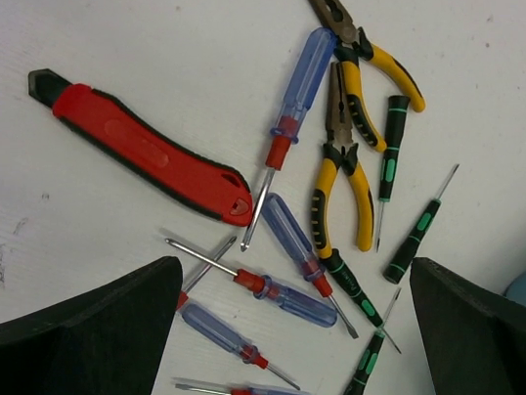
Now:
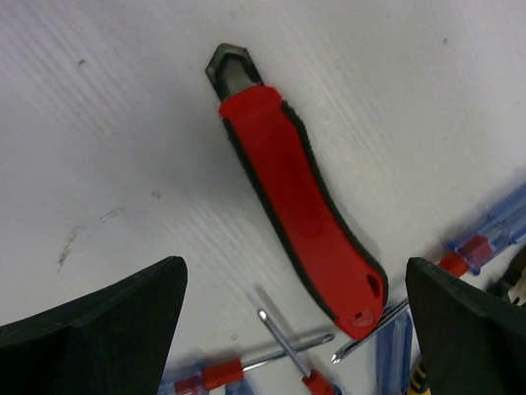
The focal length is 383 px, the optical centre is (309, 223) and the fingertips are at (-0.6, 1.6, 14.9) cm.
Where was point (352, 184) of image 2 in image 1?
[178, 125]
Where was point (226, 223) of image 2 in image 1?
[107, 191]
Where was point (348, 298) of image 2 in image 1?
[220, 197]
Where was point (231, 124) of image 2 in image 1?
[67, 119]
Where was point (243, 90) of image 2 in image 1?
[62, 93]
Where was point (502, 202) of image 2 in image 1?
[288, 91]
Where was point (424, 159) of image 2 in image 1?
[217, 87]
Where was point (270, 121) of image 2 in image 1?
[91, 104]
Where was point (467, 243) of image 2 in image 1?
[279, 124]
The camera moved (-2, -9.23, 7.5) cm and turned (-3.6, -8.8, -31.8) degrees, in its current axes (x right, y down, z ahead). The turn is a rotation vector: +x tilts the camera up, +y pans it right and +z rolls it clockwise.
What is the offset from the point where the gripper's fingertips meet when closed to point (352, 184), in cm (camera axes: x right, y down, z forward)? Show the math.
In image 1: (178, 125)
Lens distortion: small
With the camera's turn undone = (178, 125) rotated by (3.6, 8.8, 31.8) degrees = (312, 64)
Disparity in y = 64 - 184 = -120 px
Pixels from centre = 64 - 223 = -159 px
Depth = (focal length · move down - pixels from centre · move ahead) / disparity = (383 · (-9.23) - (-159) · 7.5) / (-120) = (-3535.09 - (-1192.5)) / (-120) = -2342.59 / (-120) = 19.5 cm
Right of the camera = (x - centre x) · depth / focal length = (352 - 309) · 19.5 / 383 = 2.2 cm
Down from the camera = (y - centre y) · depth / focal length = (184 - 223) · 19.5 / 383 = -2.0 cm
Offset = (right, down, depth) - fingertips = (2.2, -2.0, 19.5) - (-0.6, 1.6, 14.9) = (2.8, -3.6, 4.6) cm
If I closed now, would that point be between the fingertips? no
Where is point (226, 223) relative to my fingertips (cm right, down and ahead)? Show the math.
In image 1: (107, 191)
Lens distortion: small
With the camera's turn undone = (107, 191) rotated by (3.6, 8.8, 31.8) degrees = (222, 88)
Disparity in y = 88 - 223 = -135 px
Pixels from centre = 88 - 223 = -135 px
Depth = (focal length · move down - pixels from centre · move ahead) / disparity = (383 · (-9.23) - (-135) · 7.5) / (-135) = (-3535.09 - (-1012.5)) / (-135) = -2522.59 / (-135) = 18.7 cm
Right of the camera = (x - centre x) · depth / focal length = (226 - 309) · 18.7 / 383 = -4.1 cm
Down from the camera = (y - centre y) · depth / focal length = (223 - 223) · 18.7 / 383 = 0.0 cm
Offset = (right, down, depth) - fingertips = (-4.1, 0.0, 18.7) - (-0.6, 1.6, 14.9) = (-3.5, -1.6, 3.8) cm
If I closed now, would that point be between the fingertips? no
